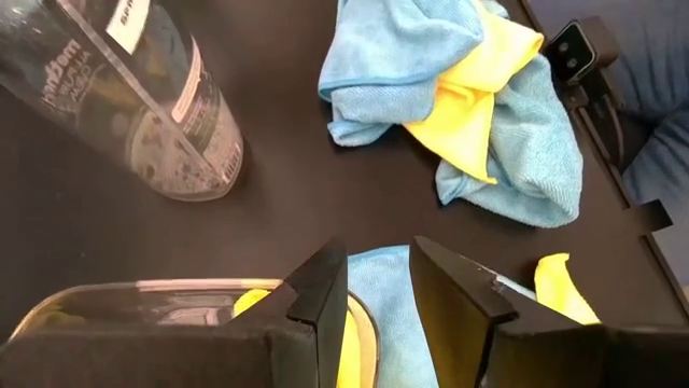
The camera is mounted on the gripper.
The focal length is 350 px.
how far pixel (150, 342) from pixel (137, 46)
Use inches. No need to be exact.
About 6 inches apart.
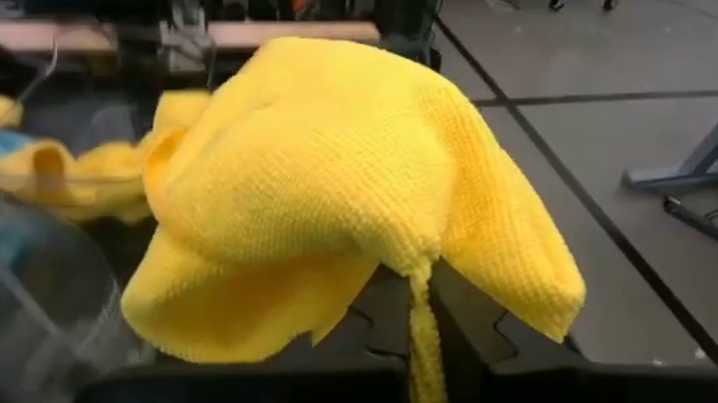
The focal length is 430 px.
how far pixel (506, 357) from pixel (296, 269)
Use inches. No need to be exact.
About 3 inches apart.
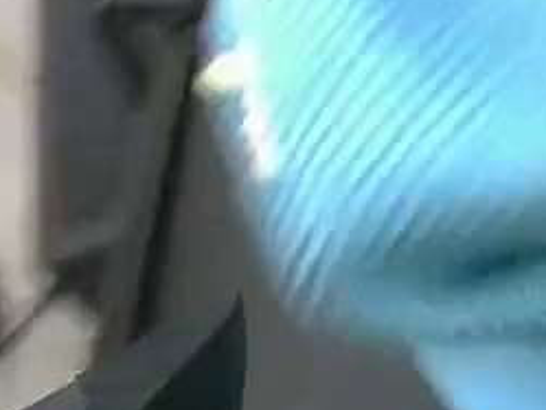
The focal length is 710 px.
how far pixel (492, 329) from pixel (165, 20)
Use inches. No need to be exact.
About 19 inches apart.
